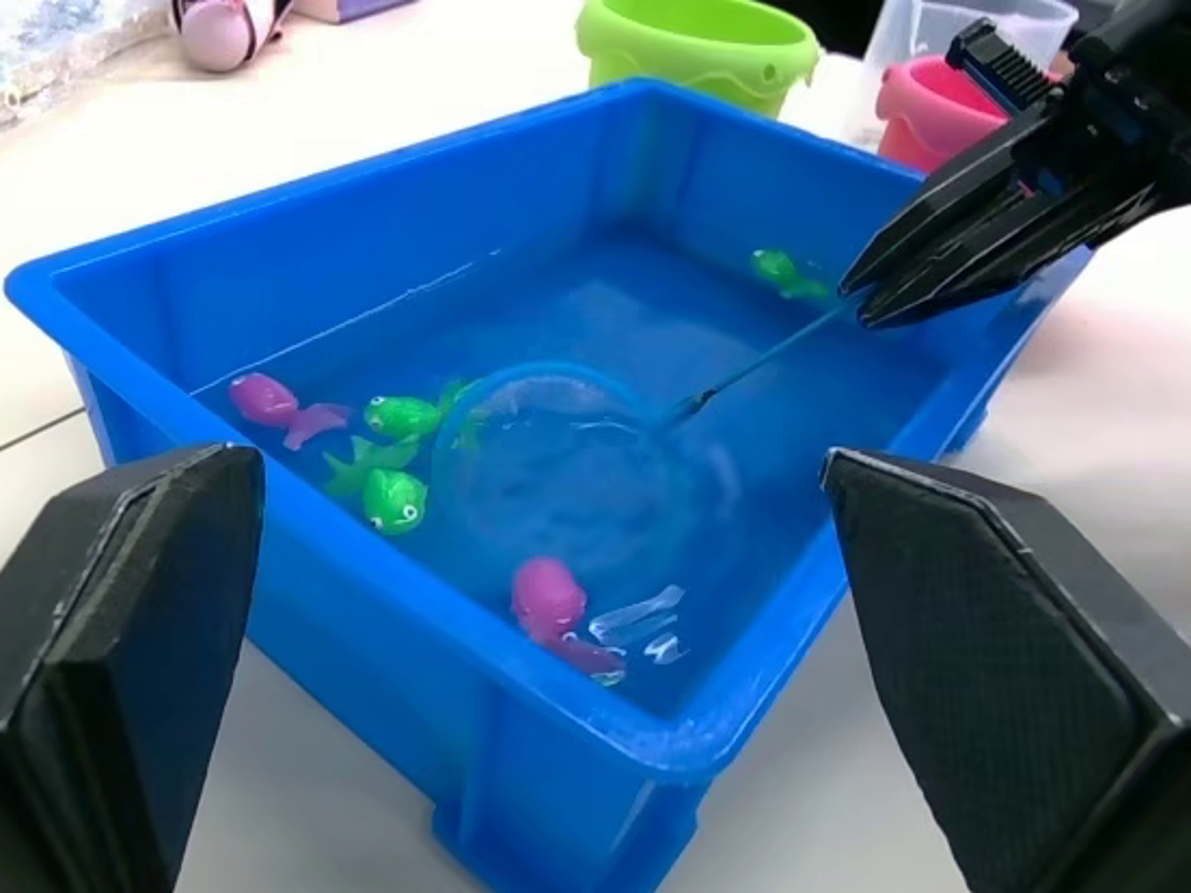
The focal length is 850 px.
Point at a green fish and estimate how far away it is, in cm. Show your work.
Pixel: (393, 497)
Edges: (362, 500), (424, 506)
Size in the image = sqrt((424 - 362)**2 + (506 - 500)**2) = 62 px
True size ~ 1.8 cm
Depth = focal length * true size / size in the image = 850 * 1.8 / 62 = 24.7 cm
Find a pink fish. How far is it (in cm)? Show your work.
Pixel: (264, 400)
Edges: (229, 392), (323, 430)
Size in the image = sqrt((323 - 229)**2 + (430 - 392)**2) = 101 px
True size ~ 3.0 cm
Depth = focal length * true size / size in the image = 850 * 3.0 / 101 = 25.2 cm
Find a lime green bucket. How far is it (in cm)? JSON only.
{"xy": [738, 52], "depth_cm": 38.7}
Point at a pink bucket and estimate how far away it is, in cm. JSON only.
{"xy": [935, 113], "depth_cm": 33.7}
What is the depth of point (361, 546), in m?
0.149
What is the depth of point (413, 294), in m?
0.302
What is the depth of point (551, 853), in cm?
17.4
